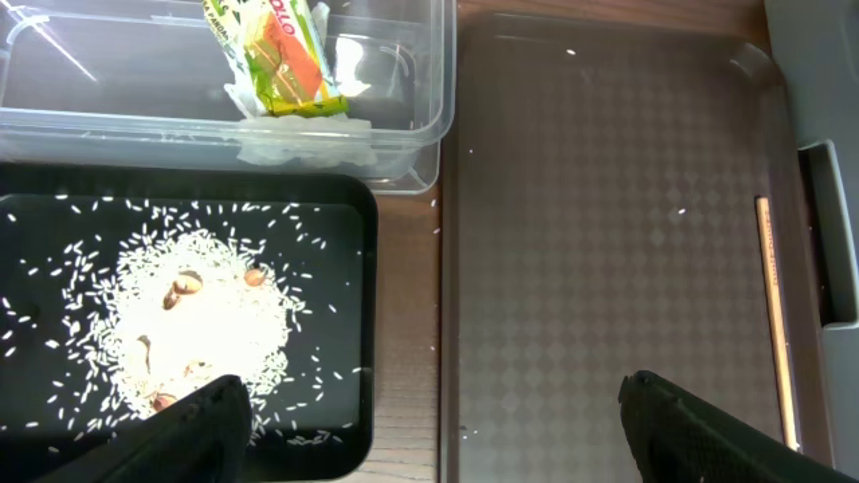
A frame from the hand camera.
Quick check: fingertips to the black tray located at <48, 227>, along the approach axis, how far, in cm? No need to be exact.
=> Around 20 centimeters to go.
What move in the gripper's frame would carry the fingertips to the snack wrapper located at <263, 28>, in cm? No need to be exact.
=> Shift 10 centimeters left, 7 centimeters up and 21 centimeters forward.
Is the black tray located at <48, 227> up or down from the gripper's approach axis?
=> In gripper coordinates, pointing straight at the black tray located at <48, 227> requires the gripper to move down.
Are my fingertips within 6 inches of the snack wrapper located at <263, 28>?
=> no
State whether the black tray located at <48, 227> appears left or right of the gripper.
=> Looks like left.
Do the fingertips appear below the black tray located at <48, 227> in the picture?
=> Yes.
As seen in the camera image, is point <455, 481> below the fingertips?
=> Yes.
